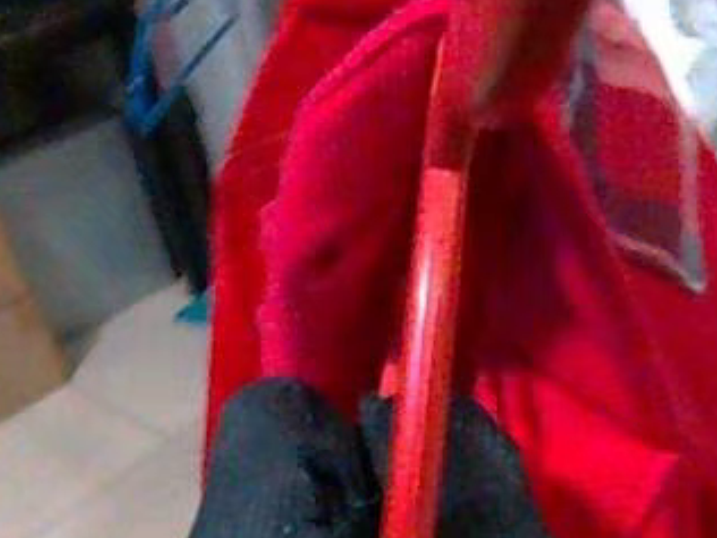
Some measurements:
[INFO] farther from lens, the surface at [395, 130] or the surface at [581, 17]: the surface at [395, 130]
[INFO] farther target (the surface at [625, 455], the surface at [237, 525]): the surface at [625, 455]
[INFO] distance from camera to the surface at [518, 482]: 2.9 inches
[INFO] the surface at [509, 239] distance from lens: 4.2 inches
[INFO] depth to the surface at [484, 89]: 2.8 inches
